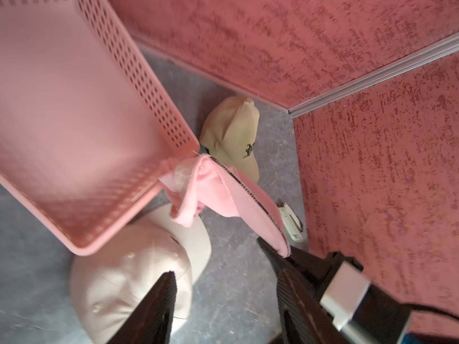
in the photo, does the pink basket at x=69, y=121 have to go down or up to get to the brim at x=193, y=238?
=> down
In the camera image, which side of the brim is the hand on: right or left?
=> right
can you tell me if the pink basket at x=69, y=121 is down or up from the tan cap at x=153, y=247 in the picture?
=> up
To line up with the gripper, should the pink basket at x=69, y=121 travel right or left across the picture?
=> right
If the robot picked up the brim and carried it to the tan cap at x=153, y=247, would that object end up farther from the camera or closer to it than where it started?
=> closer
